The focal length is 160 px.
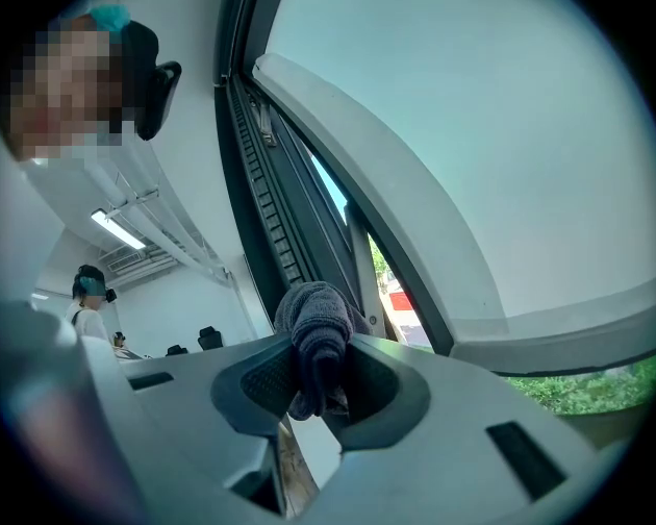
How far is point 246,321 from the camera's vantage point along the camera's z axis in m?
3.191

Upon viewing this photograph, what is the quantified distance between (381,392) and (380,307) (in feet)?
0.419

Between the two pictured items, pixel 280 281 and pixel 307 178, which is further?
pixel 307 178

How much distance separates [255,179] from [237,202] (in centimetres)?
3.8

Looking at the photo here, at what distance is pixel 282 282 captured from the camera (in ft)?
0.546

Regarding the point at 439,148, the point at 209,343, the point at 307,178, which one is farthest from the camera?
the point at 209,343

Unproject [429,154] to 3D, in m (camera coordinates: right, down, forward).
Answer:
(0.117, -0.124, 0.141)

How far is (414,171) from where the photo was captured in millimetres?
164

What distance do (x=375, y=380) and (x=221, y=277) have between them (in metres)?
3.863

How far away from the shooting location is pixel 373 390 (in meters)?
0.075

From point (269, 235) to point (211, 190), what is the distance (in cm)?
80.9

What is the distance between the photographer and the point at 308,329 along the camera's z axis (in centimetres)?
8.4

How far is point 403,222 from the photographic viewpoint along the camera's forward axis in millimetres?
207

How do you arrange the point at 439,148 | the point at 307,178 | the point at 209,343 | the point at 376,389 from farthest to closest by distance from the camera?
the point at 209,343 → the point at 307,178 → the point at 439,148 → the point at 376,389

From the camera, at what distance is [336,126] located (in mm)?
206

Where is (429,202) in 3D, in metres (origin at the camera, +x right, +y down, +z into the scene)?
(0.126, -0.074, 0.169)

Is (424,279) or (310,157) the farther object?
(310,157)

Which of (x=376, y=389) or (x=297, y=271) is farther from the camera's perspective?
(x=297, y=271)

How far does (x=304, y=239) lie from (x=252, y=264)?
0.222 ft

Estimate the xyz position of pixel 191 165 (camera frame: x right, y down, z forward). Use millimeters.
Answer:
(-562, -398, 456)

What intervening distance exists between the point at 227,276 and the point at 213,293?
19.47 inches

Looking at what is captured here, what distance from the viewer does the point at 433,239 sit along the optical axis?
184mm

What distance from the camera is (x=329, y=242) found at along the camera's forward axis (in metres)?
0.219
